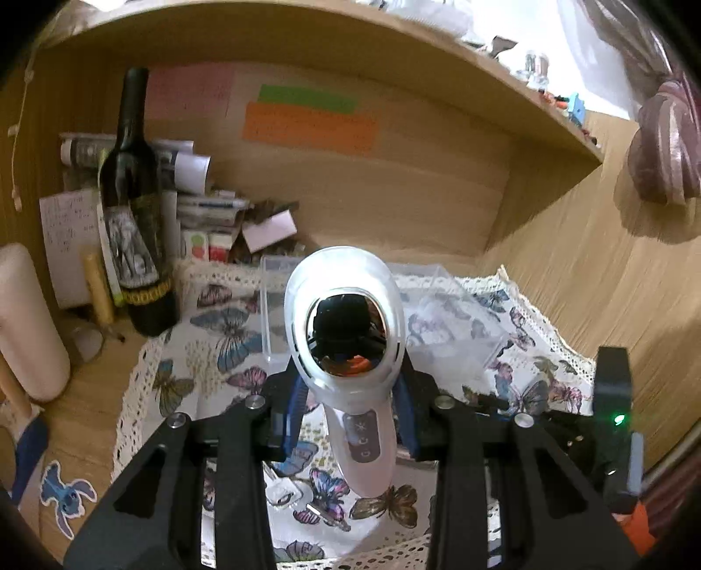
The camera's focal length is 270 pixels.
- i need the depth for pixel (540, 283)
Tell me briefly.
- About 16.4 inches.
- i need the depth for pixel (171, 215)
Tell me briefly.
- About 9.8 inches.
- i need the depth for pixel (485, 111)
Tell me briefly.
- About 12.8 inches.
